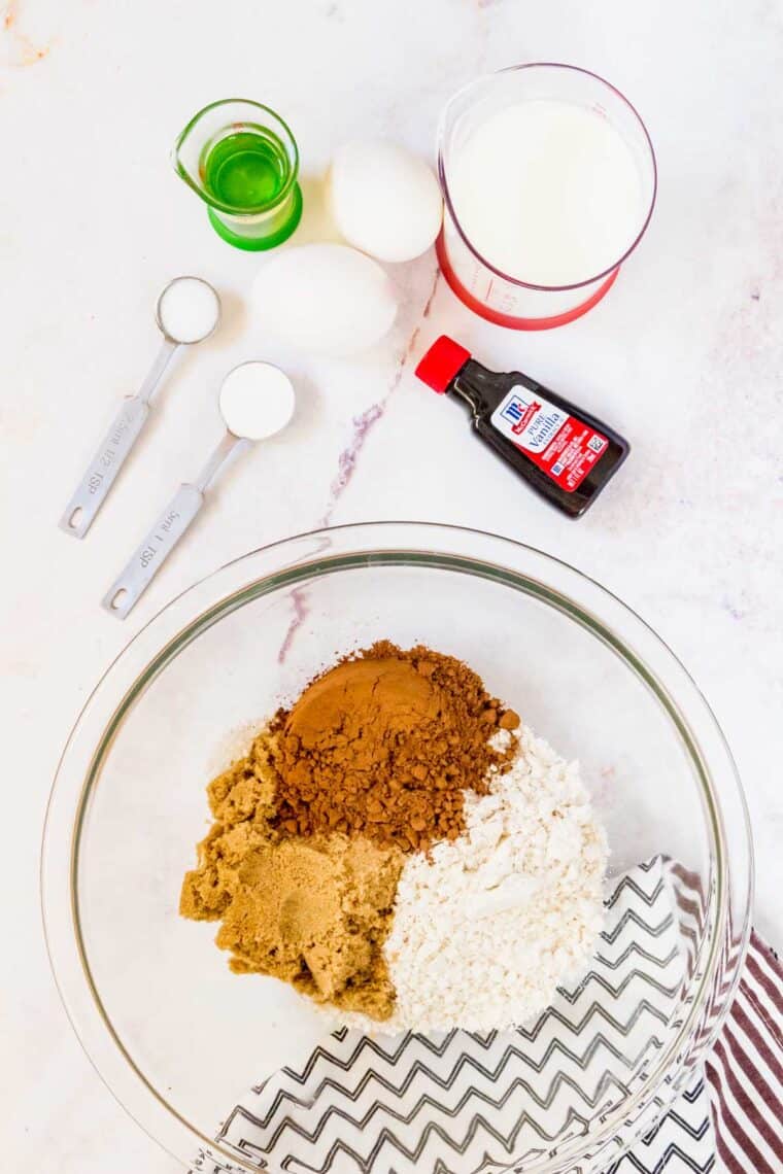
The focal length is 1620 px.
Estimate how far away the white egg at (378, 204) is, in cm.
64.1
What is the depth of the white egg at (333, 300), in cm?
65.1
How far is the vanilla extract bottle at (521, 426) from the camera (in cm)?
67.1
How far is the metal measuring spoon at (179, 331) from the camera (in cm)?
68.2
